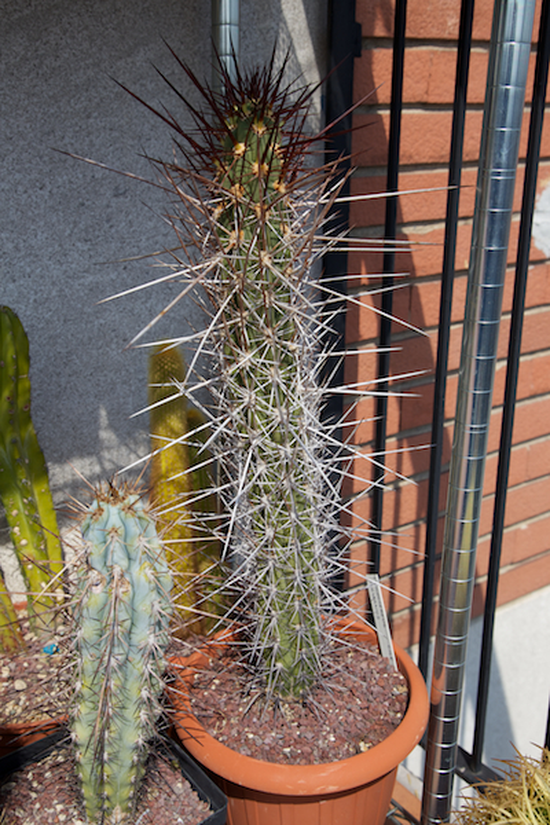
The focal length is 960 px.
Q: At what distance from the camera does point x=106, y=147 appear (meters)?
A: 1.097m
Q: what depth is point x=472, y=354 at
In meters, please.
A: 0.870m
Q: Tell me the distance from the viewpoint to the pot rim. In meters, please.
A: 0.909m
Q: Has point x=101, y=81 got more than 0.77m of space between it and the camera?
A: yes
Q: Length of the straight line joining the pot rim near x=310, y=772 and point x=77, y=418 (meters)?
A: 0.497m
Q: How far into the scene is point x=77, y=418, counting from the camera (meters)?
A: 1.158m
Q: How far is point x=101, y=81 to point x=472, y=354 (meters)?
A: 0.532m
